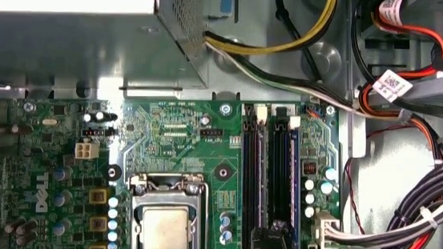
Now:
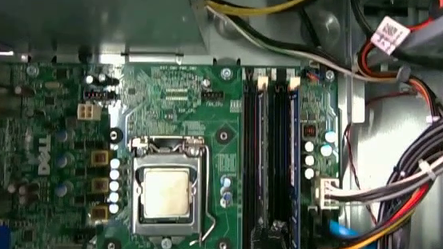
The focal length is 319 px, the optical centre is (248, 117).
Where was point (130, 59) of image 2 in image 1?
[128, 93]
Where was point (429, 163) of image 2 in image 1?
[431, 211]
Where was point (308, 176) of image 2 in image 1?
[308, 214]
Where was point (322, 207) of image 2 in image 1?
[322, 248]
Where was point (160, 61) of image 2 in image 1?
[159, 95]
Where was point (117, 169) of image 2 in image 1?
[115, 207]
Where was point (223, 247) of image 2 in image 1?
out of view
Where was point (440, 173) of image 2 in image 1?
[442, 222]
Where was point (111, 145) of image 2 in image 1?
[110, 182]
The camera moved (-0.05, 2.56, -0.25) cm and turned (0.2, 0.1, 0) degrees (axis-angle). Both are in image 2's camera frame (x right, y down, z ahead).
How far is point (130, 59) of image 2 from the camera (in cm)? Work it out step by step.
Match in image 1: (128, 93)
Lens distortion: small
Corrected for the turn = (128, 93) rotated by (-0.2, -0.1, 0) degrees = (127, 94)
Shift in y = 94 - 59 = 35 px
Pixels from centre = 94 - 117 = -23 px
Depth = (focal length * move down - pixels from centre * move ahead) / shift = (319 * 2.56 - (-23) * (-0.25)) / 35 = (816.64 - 5.75) / 35 = 810.89 / 35 = 23.2 cm
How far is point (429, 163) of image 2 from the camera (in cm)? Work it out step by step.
Match in image 1: (431, 211)
Lens distortion: small
Corrected for the turn = (431, 211) rotated by (-0.2, -0.1, 0) degrees = (430, 212)
Shift in y = 212 - 163 = 49 px
Pixels from centre = 212 - 117 = 95 px
Depth = (focal length * move down - pixels from centre * move ahead) / shift = (319 * 2.56 - 95 * (-0.25)) / 49 = (816.64 - (-23.75)) / 49 = 840.39 / 49 = 17.2 cm
